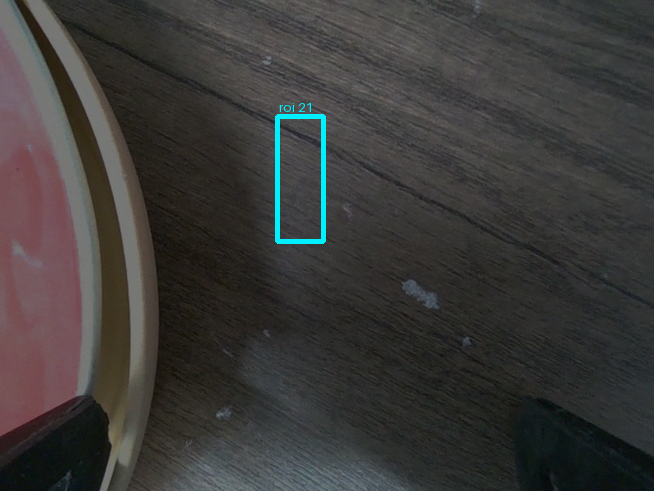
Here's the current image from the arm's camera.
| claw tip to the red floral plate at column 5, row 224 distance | 10 centimeters |
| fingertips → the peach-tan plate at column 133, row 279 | 5 centimeters |
